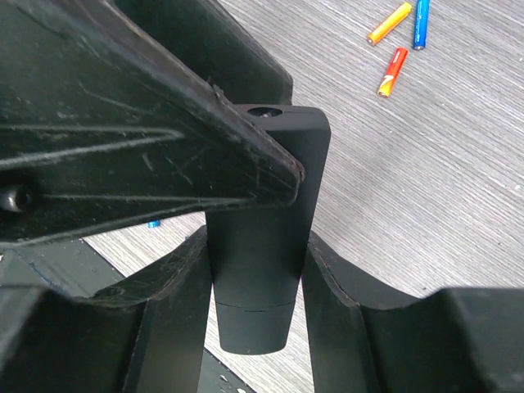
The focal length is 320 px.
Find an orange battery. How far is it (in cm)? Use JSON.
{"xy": [401, 55], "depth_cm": 27.5}
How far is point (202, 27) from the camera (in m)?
0.110
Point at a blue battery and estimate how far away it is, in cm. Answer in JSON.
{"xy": [421, 40], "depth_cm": 27.3}
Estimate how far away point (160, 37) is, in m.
0.112
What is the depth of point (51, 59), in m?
0.060
